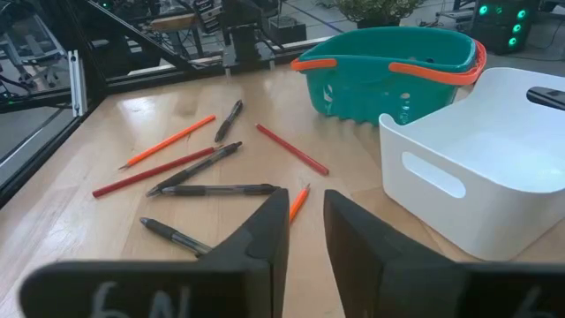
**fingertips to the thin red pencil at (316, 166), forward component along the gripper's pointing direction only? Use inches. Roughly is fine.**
Only counting the approach direction, the thin red pencil at (316, 166) is forward of the fingertip plane by 9in.

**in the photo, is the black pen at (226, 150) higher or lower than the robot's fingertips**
In the photo, the black pen at (226, 150) appears higher than the robot's fingertips.

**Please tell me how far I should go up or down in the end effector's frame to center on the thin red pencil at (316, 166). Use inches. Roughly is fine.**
For the arm to point straight at the thin red pencil at (316, 166), its up/down shift in the gripper's own frame is 3in down.

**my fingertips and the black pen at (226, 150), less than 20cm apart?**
No

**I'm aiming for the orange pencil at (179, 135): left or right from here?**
Measured against the claw, the orange pencil at (179, 135) lies left.

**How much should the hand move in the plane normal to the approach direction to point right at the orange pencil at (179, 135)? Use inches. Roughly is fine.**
To line the gripper up with the orange pencil at (179, 135) in its own frame, it should move 7in left and 3in down.

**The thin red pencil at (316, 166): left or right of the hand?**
Relative to the end effector, the thin red pencil at (316, 166) falls on the right.

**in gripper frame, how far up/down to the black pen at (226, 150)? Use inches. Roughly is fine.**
The up/down offset of the black pen at (226, 150) from the tool axis, in gripper coordinates, is 3in down.

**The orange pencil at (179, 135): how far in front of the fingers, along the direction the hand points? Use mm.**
The orange pencil at (179, 135) lies ahead of the gripper tips, along the gripper axis, by 341mm.

